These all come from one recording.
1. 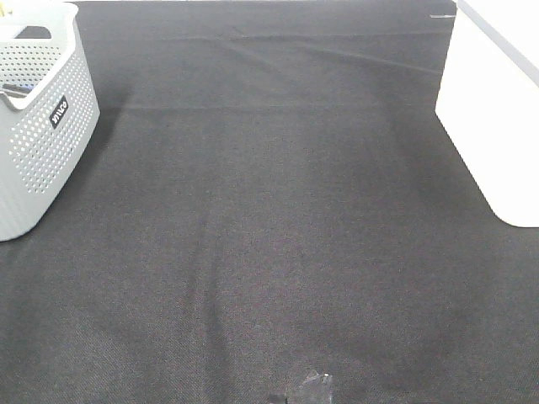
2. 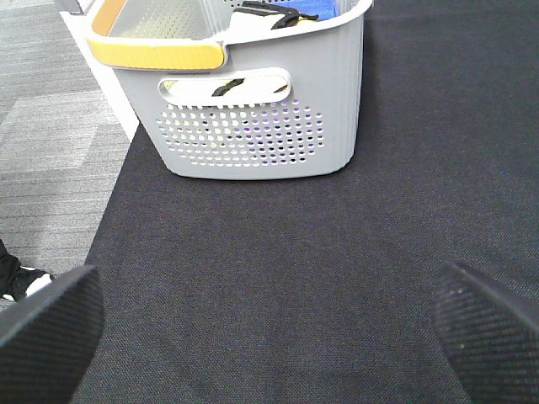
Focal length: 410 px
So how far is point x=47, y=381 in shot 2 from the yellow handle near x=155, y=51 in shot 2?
29.6 cm

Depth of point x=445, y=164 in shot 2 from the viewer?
45.3 cm

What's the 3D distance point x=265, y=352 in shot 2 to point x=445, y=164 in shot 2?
27.3 cm

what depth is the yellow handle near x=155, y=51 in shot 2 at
34.2 cm

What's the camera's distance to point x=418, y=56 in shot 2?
58.2 cm

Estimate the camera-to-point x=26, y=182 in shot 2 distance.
151.5 cm

